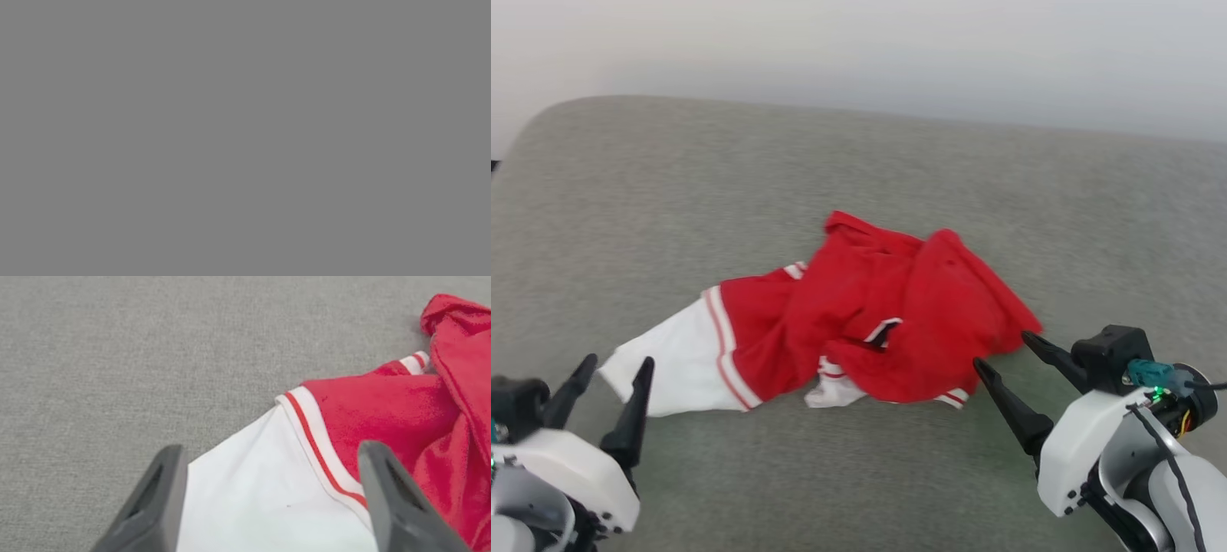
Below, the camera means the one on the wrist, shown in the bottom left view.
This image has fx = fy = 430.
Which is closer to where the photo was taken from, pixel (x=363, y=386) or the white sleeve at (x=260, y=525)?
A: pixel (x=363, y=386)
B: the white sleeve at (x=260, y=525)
B
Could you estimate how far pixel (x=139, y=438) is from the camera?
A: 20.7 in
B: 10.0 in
B
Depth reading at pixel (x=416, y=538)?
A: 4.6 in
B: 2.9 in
B
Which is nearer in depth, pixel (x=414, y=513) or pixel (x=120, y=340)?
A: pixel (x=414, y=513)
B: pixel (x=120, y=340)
A
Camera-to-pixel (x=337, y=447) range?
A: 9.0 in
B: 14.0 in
A
